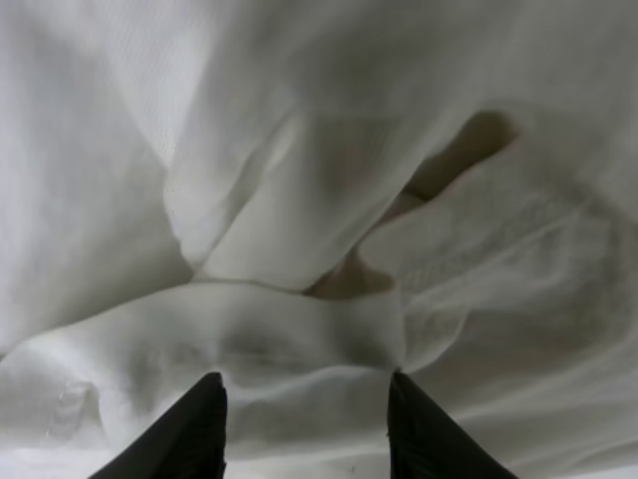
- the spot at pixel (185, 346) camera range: 0.097 meters
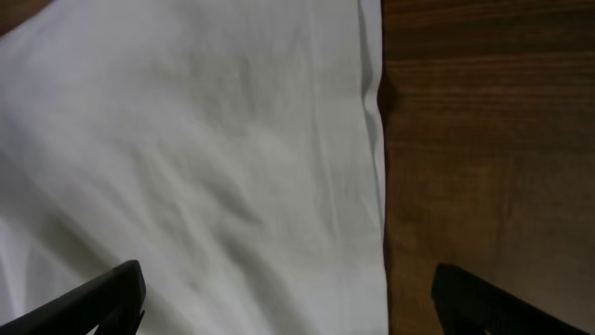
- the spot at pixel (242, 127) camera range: 0.184 meters
